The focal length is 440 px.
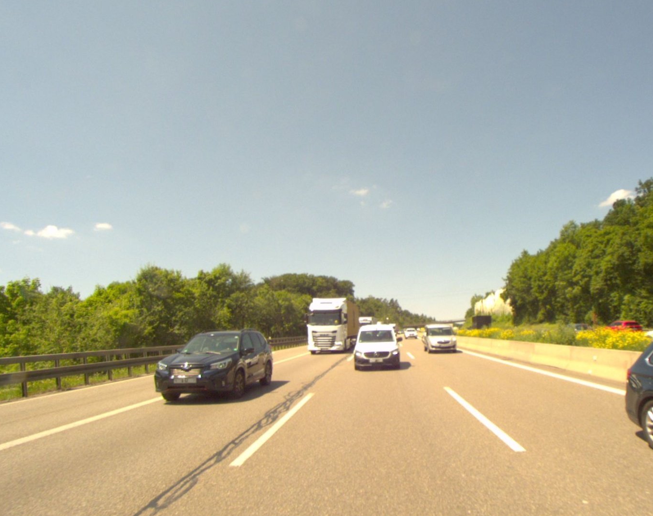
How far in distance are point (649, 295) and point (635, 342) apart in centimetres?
4039

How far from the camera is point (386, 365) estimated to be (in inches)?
671

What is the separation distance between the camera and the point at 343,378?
48.6 feet

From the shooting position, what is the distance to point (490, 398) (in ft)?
30.8

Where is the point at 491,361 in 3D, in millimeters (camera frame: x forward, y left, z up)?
(18902, -7654, -4719)

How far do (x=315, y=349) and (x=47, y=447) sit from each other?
23.3 meters

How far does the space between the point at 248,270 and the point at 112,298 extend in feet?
82.7

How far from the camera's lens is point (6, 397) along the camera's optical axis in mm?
13605

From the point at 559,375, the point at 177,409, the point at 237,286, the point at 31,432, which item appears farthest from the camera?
the point at 237,286

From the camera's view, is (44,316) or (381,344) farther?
(44,316)

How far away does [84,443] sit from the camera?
7.15 metres

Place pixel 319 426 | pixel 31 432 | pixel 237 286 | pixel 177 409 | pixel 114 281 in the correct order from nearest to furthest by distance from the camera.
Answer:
pixel 319 426 < pixel 31 432 < pixel 177 409 < pixel 237 286 < pixel 114 281

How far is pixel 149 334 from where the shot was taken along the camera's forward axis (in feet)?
97.5

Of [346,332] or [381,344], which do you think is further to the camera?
[346,332]

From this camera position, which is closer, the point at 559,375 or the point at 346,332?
the point at 559,375

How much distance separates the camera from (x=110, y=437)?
754 cm

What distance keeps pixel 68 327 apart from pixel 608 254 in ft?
186

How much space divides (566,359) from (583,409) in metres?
6.49

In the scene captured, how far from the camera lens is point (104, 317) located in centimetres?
3055

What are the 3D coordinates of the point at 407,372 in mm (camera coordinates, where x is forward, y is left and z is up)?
(15922, -3125, -4350)

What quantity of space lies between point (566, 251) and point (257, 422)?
6459cm

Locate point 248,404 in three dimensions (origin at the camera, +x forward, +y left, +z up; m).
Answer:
(10.33, 1.83, -3.52)

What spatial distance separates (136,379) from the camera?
724 inches
